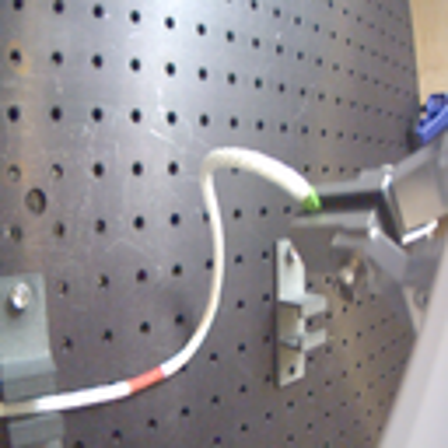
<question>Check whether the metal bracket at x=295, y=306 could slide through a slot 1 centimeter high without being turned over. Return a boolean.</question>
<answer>false</answer>
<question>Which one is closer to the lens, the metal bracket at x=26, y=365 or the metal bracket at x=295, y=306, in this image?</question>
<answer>the metal bracket at x=26, y=365</answer>
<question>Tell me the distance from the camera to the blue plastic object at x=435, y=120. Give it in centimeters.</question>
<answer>approximately 39.1 centimeters</answer>
